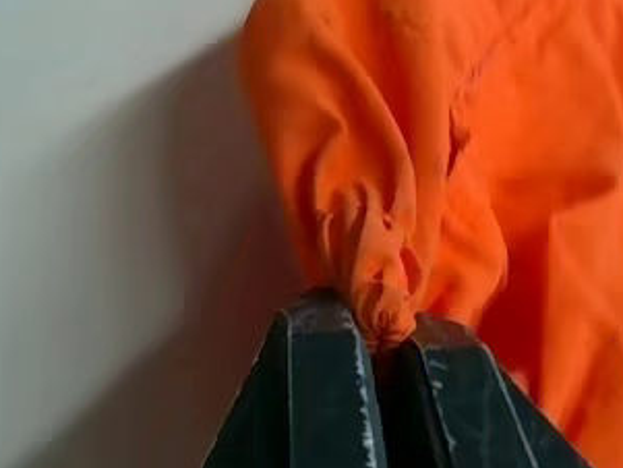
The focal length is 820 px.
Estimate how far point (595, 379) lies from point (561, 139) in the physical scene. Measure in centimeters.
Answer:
~5.1 cm
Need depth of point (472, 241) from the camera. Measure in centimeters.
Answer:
Its depth is about 12.3 cm.
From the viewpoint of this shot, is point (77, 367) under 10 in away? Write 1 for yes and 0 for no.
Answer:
1
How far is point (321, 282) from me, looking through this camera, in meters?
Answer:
Approximately 0.093 m.
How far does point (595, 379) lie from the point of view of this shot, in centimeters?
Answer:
I'd say 13.8 cm.
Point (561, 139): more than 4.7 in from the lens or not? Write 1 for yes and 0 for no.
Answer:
1
